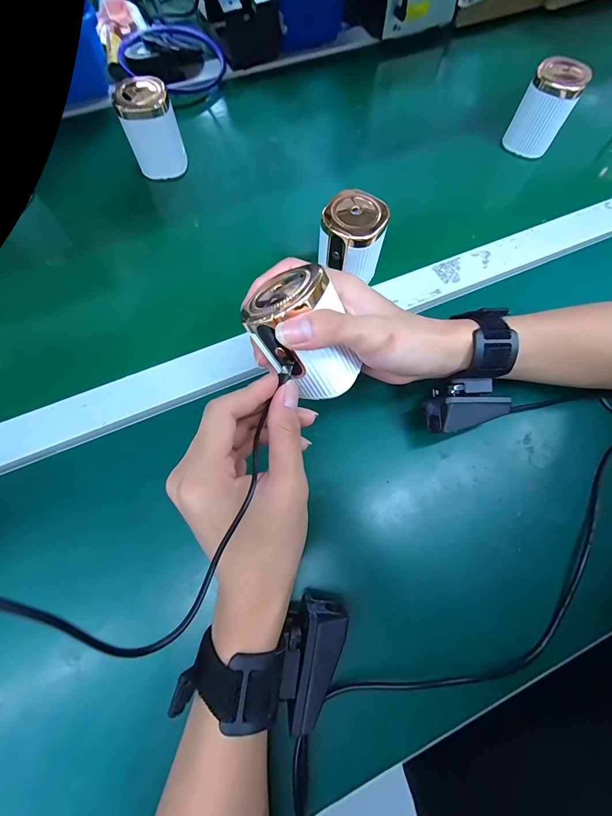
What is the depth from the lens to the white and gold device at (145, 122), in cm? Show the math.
Opposite edges: (132, 77), (168, 179)
Physical span across the line of sight ≈ 12.0 cm
Span in the image = √((168 − 132)² + (179 − 77)²) = 108 px
Focal length ≈ 340 px
Depth = focal length × physical span ÷ span in the image = 340 × 12.0 ÷ 108 = 37.8 cm
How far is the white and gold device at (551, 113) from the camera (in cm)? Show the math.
Opposite edges: (571, 57), (521, 157)
Physical span across the line of sight ≈ 12.8 cm
Span in the image = √((571 − 521)² + (157 − 57)²) = 112 px
Depth = focal length × physical span ÷ span in the image = 340 × 12.8 ÷ 112 = 38.9 cm
